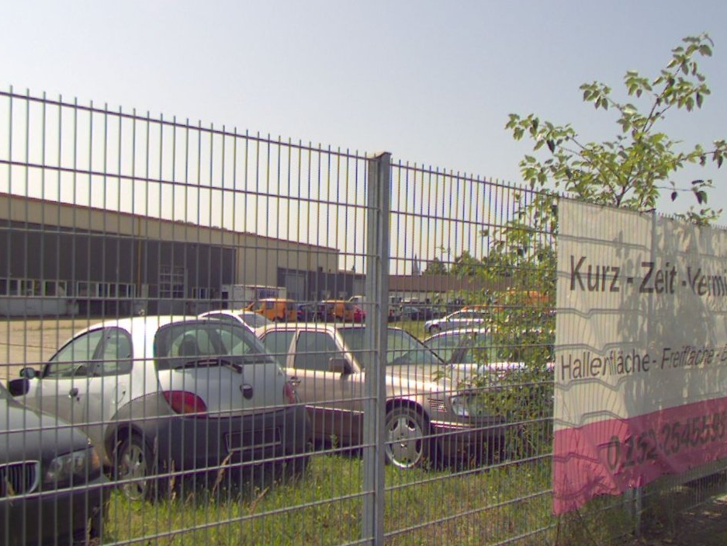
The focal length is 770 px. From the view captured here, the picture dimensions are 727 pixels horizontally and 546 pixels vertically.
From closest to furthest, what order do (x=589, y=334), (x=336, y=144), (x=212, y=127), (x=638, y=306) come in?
(x=212, y=127), (x=336, y=144), (x=589, y=334), (x=638, y=306)

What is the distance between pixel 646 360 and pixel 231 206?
3.36 m

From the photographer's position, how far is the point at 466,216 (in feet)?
12.0

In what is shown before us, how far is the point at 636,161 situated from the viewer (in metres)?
5.85

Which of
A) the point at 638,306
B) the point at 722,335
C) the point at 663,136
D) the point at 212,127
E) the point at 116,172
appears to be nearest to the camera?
the point at 116,172

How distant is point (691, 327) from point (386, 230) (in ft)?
10.4

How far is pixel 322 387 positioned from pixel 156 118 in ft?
17.9

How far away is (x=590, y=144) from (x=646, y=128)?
41 cm

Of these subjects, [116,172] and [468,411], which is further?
[468,411]

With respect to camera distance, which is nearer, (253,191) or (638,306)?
(253,191)

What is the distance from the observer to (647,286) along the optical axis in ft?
16.9

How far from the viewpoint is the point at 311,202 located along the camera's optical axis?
9.87ft

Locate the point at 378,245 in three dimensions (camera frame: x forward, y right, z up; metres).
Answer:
(3.32, 0.06, 0.11)

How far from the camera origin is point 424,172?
3.56 meters

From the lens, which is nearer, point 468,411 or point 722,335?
point 722,335

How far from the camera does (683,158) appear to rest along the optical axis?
19.8 ft

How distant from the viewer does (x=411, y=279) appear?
3.51 meters

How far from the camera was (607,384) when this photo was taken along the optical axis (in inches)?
189

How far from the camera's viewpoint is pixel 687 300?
18.3 feet

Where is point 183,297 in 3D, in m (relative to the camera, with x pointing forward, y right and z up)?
(2.65, -0.63, -0.08)

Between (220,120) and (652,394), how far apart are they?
366 cm

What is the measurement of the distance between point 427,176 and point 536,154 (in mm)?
2850

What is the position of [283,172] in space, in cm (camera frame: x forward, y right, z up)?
(303, -32, 38)
